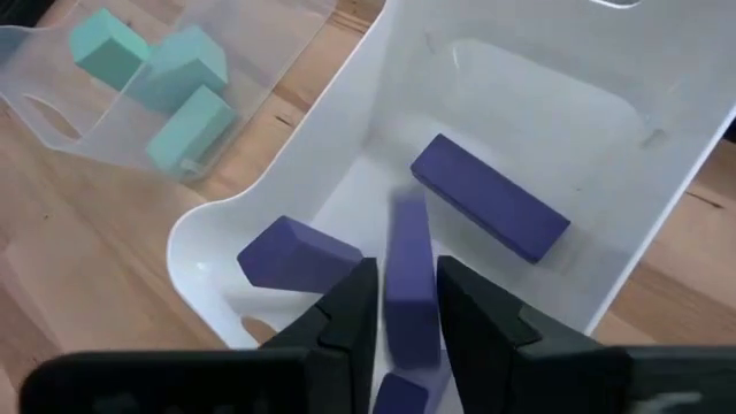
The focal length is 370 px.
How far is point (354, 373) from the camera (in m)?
0.07
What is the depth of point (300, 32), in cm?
26.3
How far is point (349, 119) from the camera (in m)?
0.20
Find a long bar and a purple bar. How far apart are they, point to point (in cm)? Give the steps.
Long bar: at (490, 213), depth ≈ 17.5 cm
Purple bar: at (409, 282), depth ≈ 10.1 cm
Difference across the image ≈ 4.8 cm
Depth difference = 17.5 - 10.1 = 7.4 cm
Total distance = sqrt(difference across the image^2 + depth difference^2) = sqrt(4.8^2 + 7.4^2) = 8.8 cm
